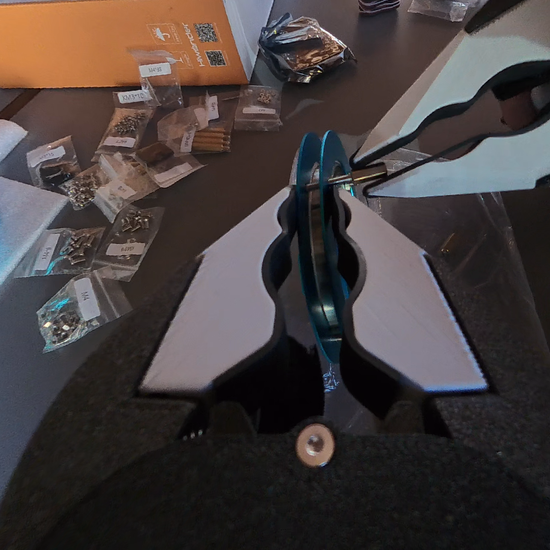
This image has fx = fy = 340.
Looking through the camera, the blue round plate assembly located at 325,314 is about 13.8 centimeters away.
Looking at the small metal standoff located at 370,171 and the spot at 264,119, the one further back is the spot at 264,119.
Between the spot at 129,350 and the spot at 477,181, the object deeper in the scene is the spot at 477,181.
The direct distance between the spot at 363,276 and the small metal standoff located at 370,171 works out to 6.5 centimeters.
